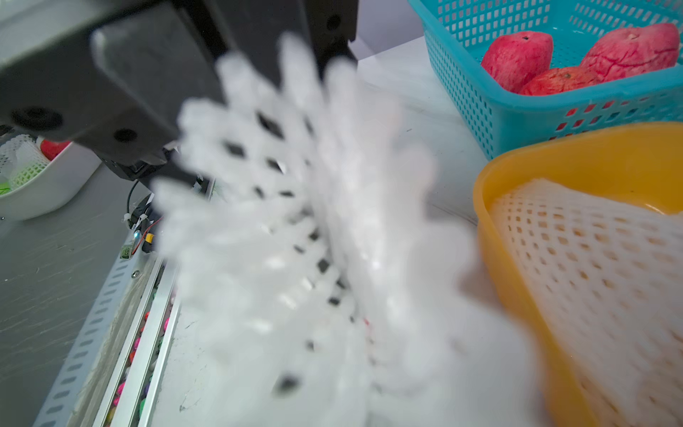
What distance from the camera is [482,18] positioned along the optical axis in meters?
0.383

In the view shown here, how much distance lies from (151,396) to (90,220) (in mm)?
365

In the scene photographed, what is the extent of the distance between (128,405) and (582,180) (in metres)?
0.432

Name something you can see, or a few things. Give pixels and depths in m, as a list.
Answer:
- yellow tray (554, 159): 0.184 m

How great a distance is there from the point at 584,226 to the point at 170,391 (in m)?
0.319

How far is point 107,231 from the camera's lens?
1.269ft

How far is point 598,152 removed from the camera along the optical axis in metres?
0.179

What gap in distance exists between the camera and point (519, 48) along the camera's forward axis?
260 mm

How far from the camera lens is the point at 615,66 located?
0.749 feet

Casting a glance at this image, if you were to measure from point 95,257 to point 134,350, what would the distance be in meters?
0.191

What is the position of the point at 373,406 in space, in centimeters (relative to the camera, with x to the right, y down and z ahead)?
(1.0, 5.0, 6.4)

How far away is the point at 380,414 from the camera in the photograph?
0.208ft

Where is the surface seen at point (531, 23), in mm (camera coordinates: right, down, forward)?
(313, -277, 384)

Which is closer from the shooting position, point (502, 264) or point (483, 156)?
point (502, 264)

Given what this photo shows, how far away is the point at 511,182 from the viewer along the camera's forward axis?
19.3 centimetres

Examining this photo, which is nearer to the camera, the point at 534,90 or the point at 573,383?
the point at 573,383

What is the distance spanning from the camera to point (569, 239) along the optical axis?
4.65 inches

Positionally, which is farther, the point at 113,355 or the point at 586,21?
the point at 586,21
